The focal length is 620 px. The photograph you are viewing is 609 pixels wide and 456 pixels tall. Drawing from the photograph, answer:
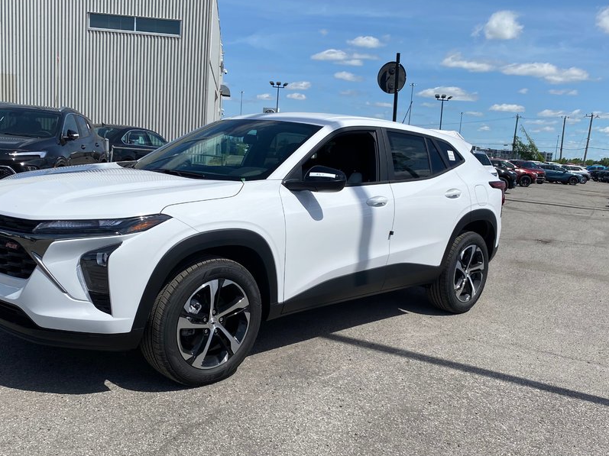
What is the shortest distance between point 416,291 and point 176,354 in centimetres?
375

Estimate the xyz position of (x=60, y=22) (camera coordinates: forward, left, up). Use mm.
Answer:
(24830, 9865, 8309)

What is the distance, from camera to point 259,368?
4078 millimetres

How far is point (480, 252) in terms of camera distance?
5.92 metres

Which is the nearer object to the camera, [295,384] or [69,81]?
[295,384]

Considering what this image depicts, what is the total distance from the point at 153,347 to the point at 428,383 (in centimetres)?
181

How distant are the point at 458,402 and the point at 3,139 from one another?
755cm

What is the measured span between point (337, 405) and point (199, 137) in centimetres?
249

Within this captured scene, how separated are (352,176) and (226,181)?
109cm

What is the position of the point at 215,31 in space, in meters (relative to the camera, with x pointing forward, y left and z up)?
(29.69, 4.30, 9.40)

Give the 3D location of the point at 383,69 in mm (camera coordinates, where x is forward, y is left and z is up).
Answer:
(9918, -1256, 2507)

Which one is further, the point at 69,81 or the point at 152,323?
the point at 69,81

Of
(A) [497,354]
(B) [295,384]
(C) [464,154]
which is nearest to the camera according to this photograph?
(B) [295,384]

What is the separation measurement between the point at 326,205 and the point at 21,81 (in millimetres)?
24659

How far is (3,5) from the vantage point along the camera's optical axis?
80.4ft

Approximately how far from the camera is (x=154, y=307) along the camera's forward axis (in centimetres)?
337

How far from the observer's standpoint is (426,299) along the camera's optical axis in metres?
6.28

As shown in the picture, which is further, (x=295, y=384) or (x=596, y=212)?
(x=596, y=212)

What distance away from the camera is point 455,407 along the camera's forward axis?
146 inches

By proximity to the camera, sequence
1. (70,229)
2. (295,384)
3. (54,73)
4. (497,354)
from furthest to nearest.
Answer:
(54,73), (497,354), (295,384), (70,229)

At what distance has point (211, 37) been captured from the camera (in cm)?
2603

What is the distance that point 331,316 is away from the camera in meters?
5.38

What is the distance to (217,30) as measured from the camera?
31.8 m
